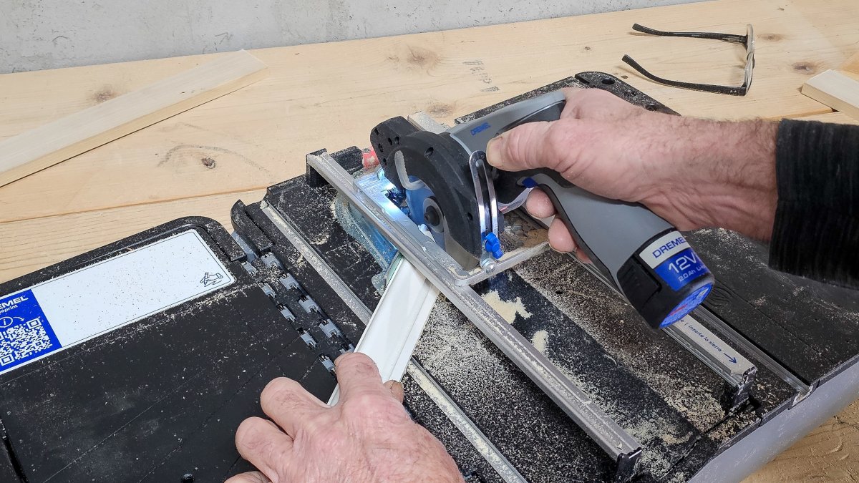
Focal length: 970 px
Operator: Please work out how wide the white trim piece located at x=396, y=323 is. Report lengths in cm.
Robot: 3.5 centimeters
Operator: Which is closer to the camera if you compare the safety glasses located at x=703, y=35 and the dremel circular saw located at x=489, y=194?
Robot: the dremel circular saw
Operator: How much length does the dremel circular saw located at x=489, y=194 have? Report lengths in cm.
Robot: 25.2 centimeters
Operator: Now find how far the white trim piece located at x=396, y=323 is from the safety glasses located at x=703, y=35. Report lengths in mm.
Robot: 619 millimeters
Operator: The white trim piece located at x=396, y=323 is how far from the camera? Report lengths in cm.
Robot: 66.4 centimeters
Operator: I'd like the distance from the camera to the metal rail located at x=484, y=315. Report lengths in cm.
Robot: 64.9 centimeters
